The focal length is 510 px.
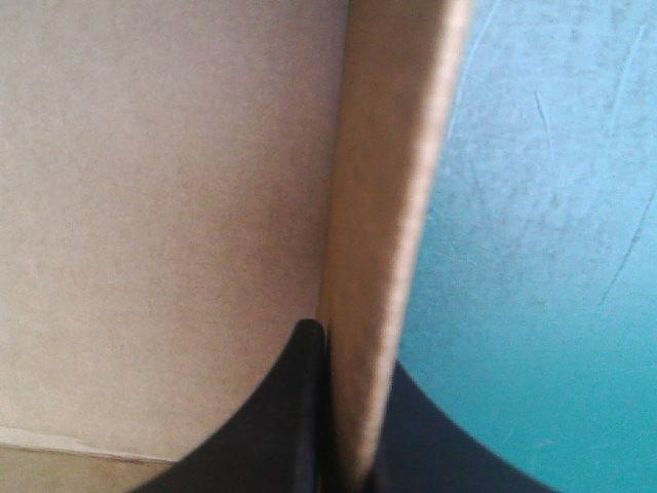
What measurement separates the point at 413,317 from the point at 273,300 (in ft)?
0.163

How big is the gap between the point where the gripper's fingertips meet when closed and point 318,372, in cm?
2.9

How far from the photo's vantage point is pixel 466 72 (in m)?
0.159

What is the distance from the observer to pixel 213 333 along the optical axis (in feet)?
0.593

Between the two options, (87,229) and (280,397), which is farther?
(87,229)

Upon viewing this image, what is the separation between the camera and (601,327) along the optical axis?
180 millimetres

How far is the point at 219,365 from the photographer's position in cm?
18.4

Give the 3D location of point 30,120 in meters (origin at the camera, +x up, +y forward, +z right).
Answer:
(0.032, 0.161, -0.093)

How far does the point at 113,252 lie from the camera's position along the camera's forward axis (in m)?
0.173

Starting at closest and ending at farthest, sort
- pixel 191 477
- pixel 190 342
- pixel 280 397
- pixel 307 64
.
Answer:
pixel 191 477 → pixel 280 397 → pixel 307 64 → pixel 190 342

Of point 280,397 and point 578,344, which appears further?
point 578,344

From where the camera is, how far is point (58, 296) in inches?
6.96

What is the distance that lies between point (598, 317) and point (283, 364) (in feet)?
0.437

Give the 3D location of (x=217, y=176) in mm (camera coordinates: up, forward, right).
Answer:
(15, 166, -36)

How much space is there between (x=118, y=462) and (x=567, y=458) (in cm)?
17.0

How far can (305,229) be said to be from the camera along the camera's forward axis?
0.170m

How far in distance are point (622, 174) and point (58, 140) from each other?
0.182 metres

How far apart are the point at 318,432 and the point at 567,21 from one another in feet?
0.456

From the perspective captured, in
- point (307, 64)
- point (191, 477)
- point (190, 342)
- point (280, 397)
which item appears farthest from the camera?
point (190, 342)

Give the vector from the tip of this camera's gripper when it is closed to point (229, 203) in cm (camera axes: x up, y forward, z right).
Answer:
(3.8, 4.6, -3.4)

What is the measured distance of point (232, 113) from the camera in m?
0.160

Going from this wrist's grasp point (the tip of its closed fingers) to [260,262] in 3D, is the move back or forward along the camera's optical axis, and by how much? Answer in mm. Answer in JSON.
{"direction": "forward", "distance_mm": 51}

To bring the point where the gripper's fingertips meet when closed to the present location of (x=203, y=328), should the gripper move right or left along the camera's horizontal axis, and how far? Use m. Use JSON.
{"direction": "left", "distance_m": 0.045}

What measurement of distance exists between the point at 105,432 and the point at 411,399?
0.152 metres

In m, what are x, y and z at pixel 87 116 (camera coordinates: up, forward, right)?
(0.033, 0.161, -0.075)

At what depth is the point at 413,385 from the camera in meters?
0.089
